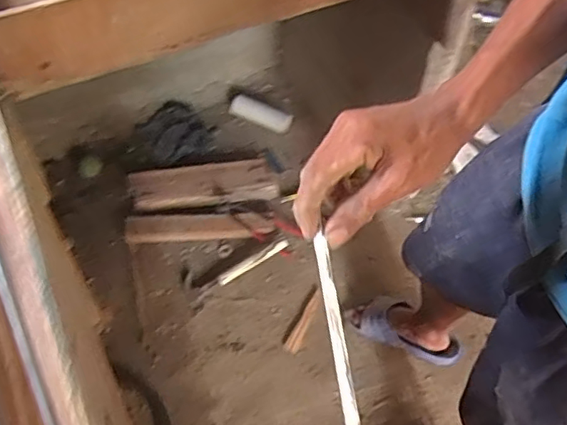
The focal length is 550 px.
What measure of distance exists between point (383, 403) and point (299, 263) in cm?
39.5

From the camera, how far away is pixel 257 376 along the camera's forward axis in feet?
4.180

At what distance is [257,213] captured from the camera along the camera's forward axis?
148.6cm

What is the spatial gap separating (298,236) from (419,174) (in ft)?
3.605

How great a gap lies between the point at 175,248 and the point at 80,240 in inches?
10.00

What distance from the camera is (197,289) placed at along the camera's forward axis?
4.559 ft

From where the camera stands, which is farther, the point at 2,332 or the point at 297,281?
the point at 297,281

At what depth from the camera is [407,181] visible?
389mm

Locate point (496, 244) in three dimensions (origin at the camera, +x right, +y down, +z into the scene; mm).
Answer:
(252, 38, 656)

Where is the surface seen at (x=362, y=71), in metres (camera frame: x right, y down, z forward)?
(0.236, -0.421, 1.641)

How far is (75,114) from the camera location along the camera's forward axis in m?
1.618

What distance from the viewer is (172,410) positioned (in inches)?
48.33

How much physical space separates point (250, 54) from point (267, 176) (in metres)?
0.472

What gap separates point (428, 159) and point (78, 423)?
27.9cm

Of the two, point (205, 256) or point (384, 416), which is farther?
point (205, 256)

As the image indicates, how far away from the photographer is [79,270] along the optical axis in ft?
4.625

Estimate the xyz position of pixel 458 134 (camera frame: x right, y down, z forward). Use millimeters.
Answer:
(126, -56, 400)

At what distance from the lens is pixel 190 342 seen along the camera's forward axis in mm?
1315

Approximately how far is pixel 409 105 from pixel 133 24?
1.471 feet

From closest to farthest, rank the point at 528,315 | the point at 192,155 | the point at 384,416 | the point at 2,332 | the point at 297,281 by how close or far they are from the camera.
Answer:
the point at 2,332, the point at 528,315, the point at 384,416, the point at 297,281, the point at 192,155

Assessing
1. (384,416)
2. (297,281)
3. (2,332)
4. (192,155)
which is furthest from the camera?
(192,155)

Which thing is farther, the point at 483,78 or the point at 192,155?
the point at 192,155

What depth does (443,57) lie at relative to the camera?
3.603 feet
